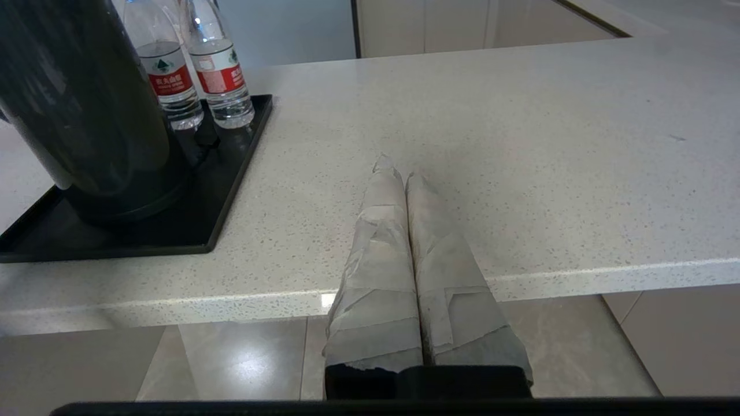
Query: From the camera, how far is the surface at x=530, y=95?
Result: Depth: 0.608 m.
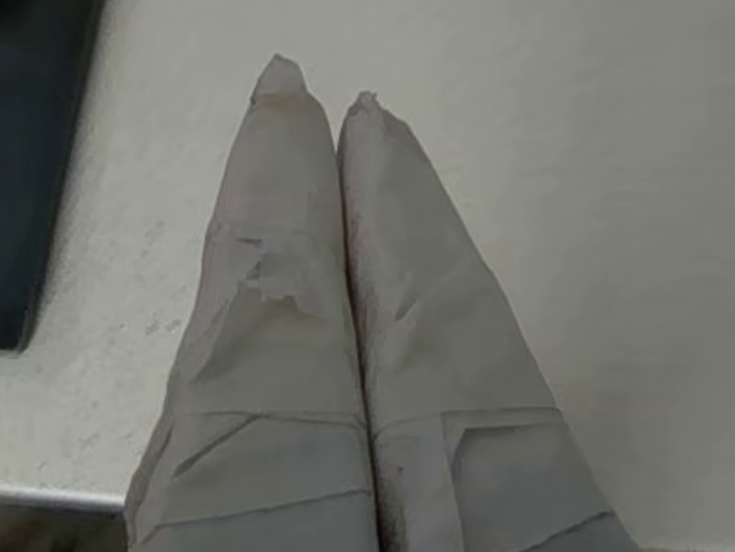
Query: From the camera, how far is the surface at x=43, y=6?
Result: Depth: 0.457 m.
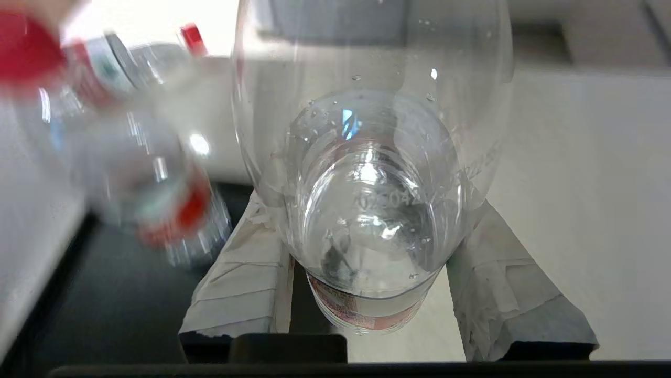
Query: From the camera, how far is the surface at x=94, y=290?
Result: Depth: 0.285 m.
